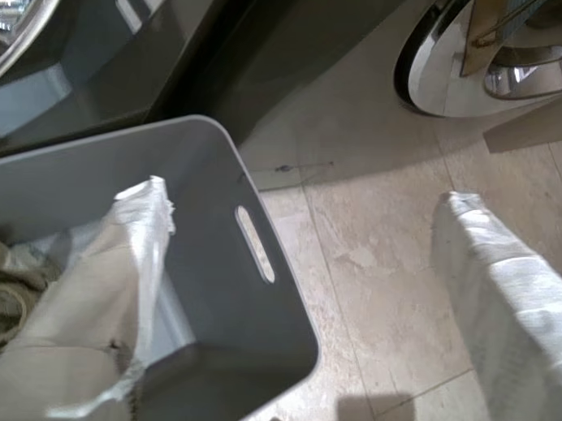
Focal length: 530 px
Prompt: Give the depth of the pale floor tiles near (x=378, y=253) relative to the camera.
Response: Looks like 0.878 m.

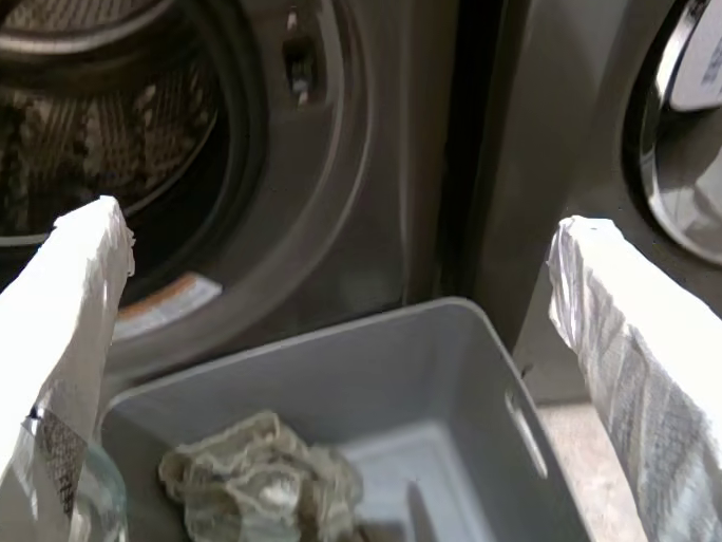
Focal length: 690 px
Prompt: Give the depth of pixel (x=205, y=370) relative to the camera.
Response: Looks like 0.600 m.

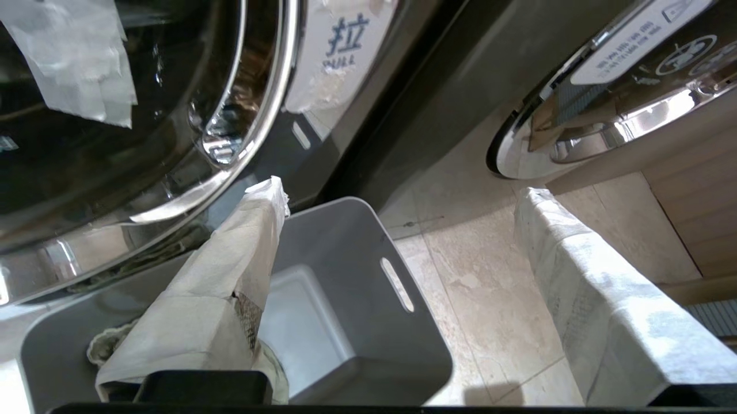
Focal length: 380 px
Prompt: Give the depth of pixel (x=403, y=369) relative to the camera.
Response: Looks like 0.521 m.

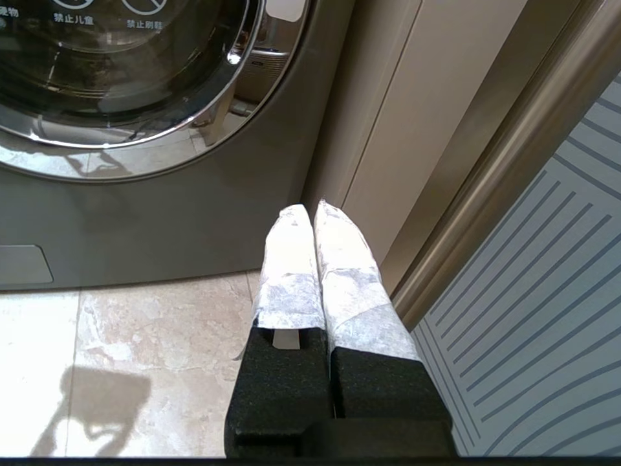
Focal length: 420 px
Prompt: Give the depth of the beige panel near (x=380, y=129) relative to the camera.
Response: Looks like 0.648 m.

